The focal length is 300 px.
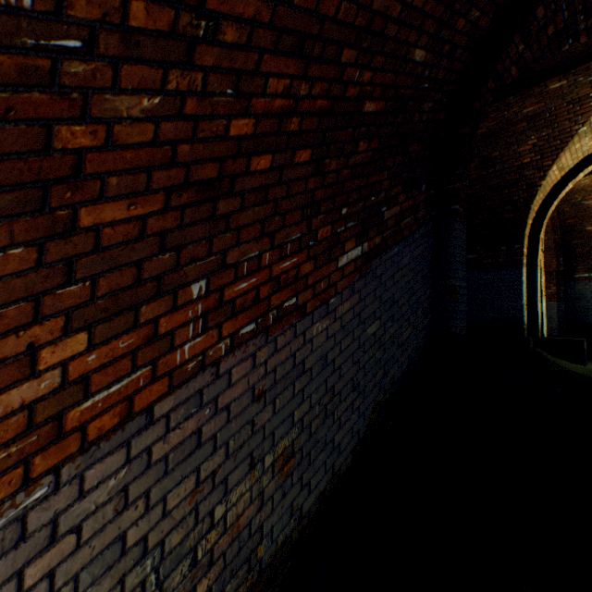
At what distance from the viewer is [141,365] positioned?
125 centimetres

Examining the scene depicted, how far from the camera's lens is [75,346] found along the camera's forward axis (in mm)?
1090

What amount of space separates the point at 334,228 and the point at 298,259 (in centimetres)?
44

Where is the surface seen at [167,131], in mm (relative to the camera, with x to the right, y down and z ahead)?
(-514, -659, 1188)

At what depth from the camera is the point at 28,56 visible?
0.83 metres

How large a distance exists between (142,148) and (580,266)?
42.4 ft

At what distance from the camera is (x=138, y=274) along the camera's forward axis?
1222 millimetres

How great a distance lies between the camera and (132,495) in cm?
123

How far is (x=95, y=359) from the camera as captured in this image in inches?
44.8

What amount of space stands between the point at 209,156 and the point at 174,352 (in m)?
0.91

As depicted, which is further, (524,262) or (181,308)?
(524,262)

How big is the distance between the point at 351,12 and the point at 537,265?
7.39 m

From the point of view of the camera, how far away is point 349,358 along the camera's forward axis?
2277 millimetres

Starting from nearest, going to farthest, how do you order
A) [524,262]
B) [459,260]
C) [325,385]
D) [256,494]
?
1. [256,494]
2. [325,385]
3. [459,260]
4. [524,262]

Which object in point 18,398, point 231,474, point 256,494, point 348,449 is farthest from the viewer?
point 348,449

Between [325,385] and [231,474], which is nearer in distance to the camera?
[231,474]

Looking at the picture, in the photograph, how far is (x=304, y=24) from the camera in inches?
56.7

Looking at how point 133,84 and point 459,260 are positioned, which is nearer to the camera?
point 133,84

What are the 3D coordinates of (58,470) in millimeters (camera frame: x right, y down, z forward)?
(-856, 629, 1067)

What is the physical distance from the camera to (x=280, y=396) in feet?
5.90

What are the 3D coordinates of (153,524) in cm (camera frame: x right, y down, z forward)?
(-62, 99, 129)

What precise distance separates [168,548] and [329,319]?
1492 millimetres

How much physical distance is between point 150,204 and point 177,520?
1.41m
